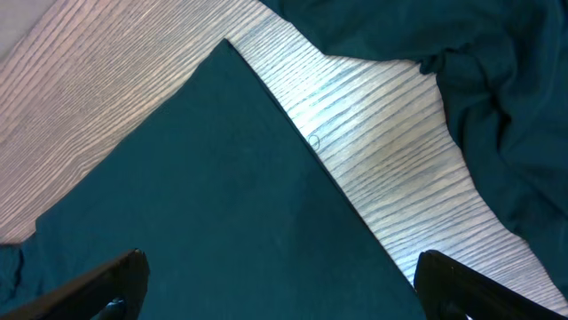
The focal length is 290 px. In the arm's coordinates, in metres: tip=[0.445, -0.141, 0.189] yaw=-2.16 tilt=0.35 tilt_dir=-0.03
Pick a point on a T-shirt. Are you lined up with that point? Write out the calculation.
T-shirt: pixel (204, 196)
Where the gripper would land: (319, 169)
Offset right in the picture ≈ -0.121 m
Offset up in the picture ≈ -0.034 m
Picture right, in the arm's axes = (cos(yaw), sin(yaw)) = (cos(-2.16), sin(-2.16)) = (-0.556, -0.831)
Picture up, in the arm's axes = (-sin(yaw), cos(yaw)) = (0.831, -0.556)
Move = offset right · picture right + offset up · picture up = -0.121 · (-0.556, -0.831) + (-0.034) · (0.831, -0.556) = (0.039, 0.119) m
Goal = tip + move = (0.445, -0.141) + (0.039, 0.119) = (0.484, -0.022) m
Length of the move = √(0.039² + 0.119²) = 0.125 m
Lined up (within 0.02 m)? 0.125 ≥ 0.02, so no
